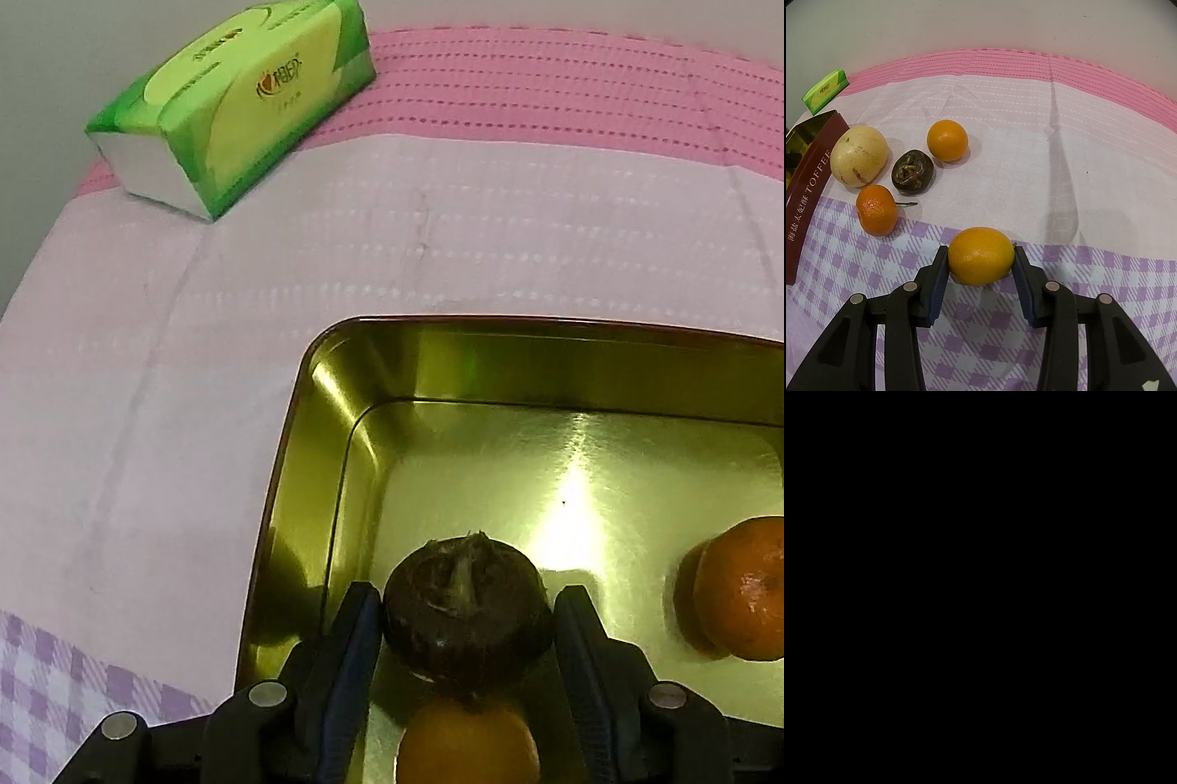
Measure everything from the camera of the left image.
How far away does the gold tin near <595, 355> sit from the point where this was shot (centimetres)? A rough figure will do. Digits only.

12

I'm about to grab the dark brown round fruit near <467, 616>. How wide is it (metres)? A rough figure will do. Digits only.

0.04

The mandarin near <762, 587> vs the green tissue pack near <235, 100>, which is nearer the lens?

mandarin

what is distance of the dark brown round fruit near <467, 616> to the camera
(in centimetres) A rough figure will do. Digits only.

11

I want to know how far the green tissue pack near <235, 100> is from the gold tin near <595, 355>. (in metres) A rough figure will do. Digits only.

0.20

